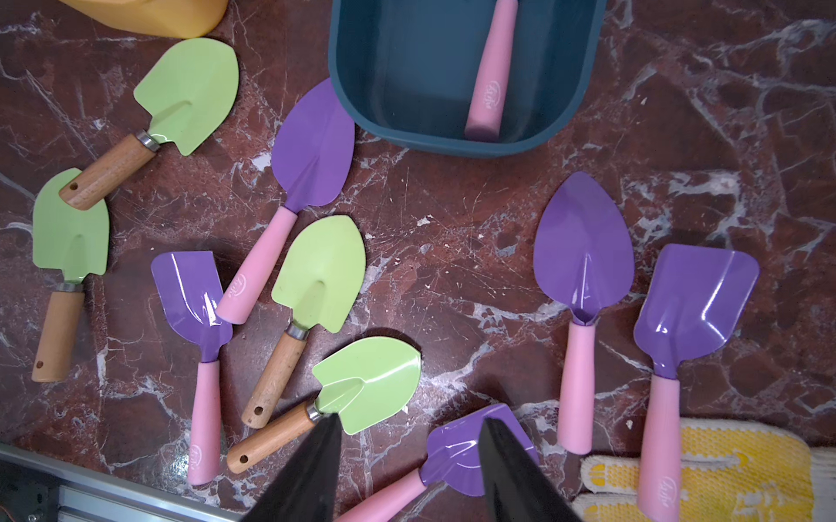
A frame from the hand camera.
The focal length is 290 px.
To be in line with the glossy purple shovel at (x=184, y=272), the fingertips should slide twenty-one centimetres left.
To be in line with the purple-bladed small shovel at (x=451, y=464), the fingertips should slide four centimetres right.
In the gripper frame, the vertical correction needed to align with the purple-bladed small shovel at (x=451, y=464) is nineteen centimetres down.
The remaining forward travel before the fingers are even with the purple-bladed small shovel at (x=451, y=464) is ten centimetres.
